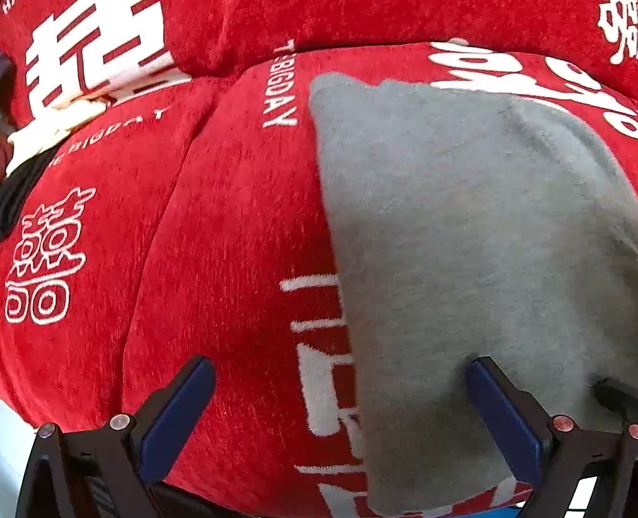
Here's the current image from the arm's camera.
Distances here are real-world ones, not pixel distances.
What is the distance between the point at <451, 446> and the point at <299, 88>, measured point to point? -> approximately 34.6 centimetres
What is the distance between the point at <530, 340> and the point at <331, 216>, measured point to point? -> approximately 11.4 centimetres
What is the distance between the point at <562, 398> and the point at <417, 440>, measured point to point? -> approximately 7.1 centimetres
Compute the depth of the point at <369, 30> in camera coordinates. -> approximately 32.5 centimetres
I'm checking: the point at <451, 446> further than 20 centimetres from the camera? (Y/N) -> N
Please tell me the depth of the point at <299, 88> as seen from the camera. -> approximately 30.2 centimetres
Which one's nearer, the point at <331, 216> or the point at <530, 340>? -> the point at <530, 340>
